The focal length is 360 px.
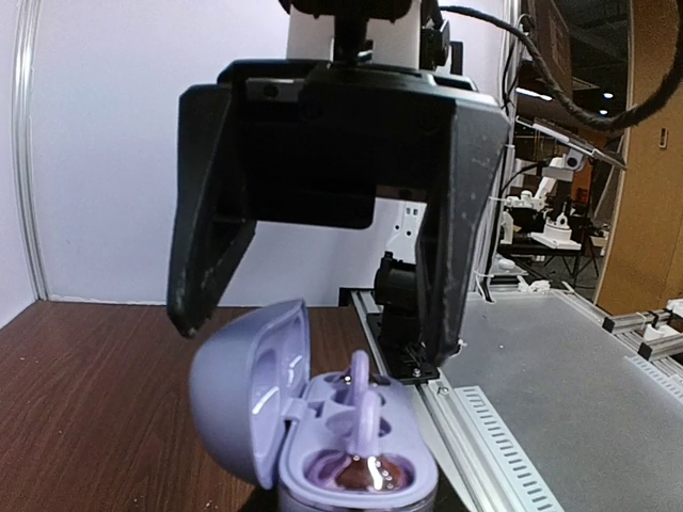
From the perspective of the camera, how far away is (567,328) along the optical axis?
620mm

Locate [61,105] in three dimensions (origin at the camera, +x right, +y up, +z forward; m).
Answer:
(-0.591, 0.331, 0.518)

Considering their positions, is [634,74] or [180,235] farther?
[634,74]

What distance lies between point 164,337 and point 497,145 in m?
0.57

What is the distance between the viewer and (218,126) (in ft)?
0.32

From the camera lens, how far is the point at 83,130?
547 mm

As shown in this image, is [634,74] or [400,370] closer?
[400,370]

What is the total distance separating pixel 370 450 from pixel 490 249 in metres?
0.75

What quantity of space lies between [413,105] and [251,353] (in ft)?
0.30

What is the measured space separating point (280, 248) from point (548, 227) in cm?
102.9

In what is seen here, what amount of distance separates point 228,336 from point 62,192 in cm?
78.9

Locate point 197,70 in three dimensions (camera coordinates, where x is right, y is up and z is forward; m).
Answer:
(-0.279, 0.359, 0.551)

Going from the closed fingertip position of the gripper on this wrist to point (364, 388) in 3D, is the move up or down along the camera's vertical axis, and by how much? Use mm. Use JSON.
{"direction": "up", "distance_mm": 25}

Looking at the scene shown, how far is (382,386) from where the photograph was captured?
8.3cm

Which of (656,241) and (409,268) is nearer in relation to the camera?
(409,268)

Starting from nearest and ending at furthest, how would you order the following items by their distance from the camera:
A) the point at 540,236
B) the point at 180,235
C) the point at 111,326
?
the point at 180,235 < the point at 111,326 < the point at 540,236

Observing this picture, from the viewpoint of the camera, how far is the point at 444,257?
3.55 inches

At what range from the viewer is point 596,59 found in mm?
3307

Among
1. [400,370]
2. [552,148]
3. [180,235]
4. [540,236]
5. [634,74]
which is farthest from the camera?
[634,74]

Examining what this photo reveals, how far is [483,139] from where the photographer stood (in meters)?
0.10

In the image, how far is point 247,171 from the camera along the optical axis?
133mm

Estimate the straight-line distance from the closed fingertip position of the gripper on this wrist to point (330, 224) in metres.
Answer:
0.09

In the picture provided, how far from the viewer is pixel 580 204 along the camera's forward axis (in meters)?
3.51

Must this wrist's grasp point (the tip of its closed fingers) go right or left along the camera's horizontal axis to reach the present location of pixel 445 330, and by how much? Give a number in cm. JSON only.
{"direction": "right", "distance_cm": 2.2}

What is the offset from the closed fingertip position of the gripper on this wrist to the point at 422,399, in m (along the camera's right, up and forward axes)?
(0.091, -0.118, 0.343)

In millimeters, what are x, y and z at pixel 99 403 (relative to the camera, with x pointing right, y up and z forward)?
(-318, -173, 356)

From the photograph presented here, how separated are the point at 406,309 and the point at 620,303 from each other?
2783 mm
